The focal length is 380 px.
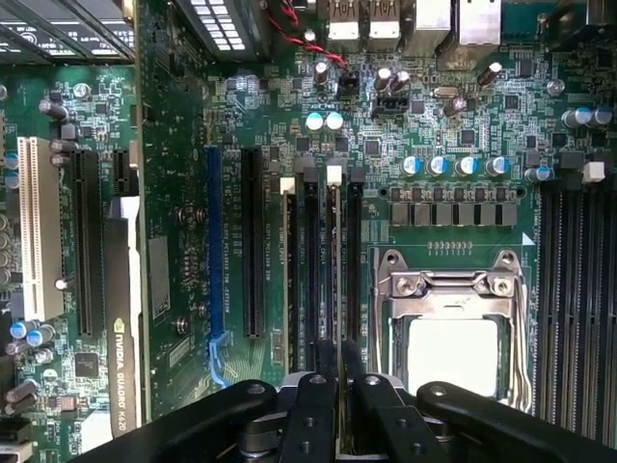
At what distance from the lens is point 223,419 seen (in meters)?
0.089

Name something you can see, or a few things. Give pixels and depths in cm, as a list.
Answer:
- CPU socket (454, 338): 18.0 cm
- black graphics card (122, 308): 11.9 cm

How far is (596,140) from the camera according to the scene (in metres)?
0.180

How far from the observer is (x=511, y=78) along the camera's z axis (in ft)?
0.589

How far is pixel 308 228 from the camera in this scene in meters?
0.178

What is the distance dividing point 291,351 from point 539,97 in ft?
0.555

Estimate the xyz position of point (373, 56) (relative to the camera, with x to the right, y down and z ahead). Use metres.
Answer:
(0.031, -0.085, 0.179)

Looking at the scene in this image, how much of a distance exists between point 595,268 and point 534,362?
0.177ft

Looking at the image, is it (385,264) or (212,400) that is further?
(385,264)

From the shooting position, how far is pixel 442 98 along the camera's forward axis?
18.1cm

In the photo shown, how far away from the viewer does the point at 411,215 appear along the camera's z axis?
7.12 inches

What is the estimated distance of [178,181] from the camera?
5.55 inches

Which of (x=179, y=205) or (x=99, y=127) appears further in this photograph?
(x=99, y=127)

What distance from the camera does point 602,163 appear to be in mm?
163

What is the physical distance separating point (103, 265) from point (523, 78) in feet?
0.738

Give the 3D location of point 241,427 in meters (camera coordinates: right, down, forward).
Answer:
(-0.016, 0.048, 0.094)

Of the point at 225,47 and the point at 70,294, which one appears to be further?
the point at 70,294

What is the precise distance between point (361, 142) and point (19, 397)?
0.686 ft
